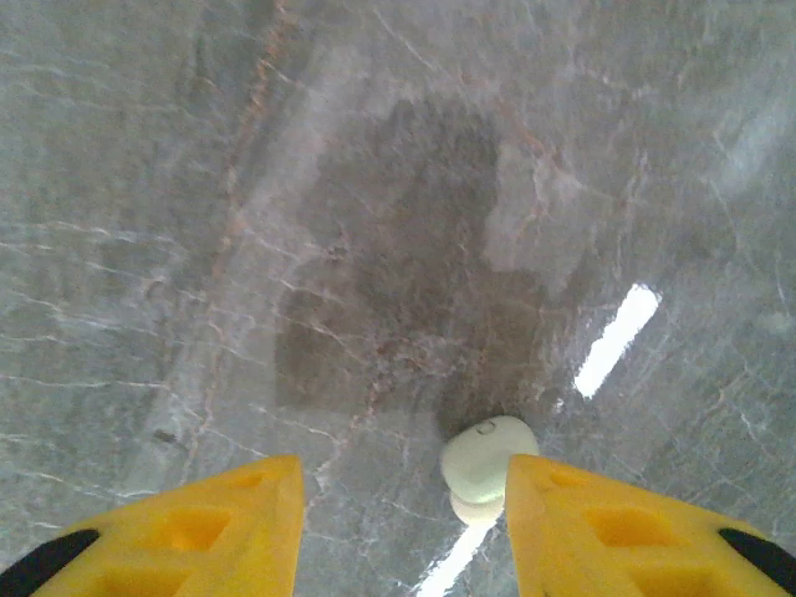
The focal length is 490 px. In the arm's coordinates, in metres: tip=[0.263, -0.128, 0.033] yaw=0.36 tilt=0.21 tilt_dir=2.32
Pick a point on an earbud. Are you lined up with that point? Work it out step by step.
Earbud: at (488, 463)
Going straight down, the gripper lands at: (411, 422)
Error right in the picture ≈ 0.017 m
Error up in the picture ≈ -0.003 m
Picture right, in the arm's axes = (cos(yaw), sin(yaw)) = (cos(0.36), sin(0.36)) = (0.936, 0.352)
Picture up, in the arm's axes = (-sin(yaw), cos(yaw)) = (-0.352, 0.936)
Move = error right * picture right + error up * picture up = 0.017 * (0.936, 0.352) + (-0.003) * (-0.352, 0.936) = (0.017, 0.003) m
Target = tip + move = (0.263, -0.128) + (0.017, 0.003) = (0.280, -0.125) m
Length of the move = sqrt(0.017^2 + 0.003^2) = 0.017 m
Lined up (within 0.02 m)? 0.017 < 0.02, so yes
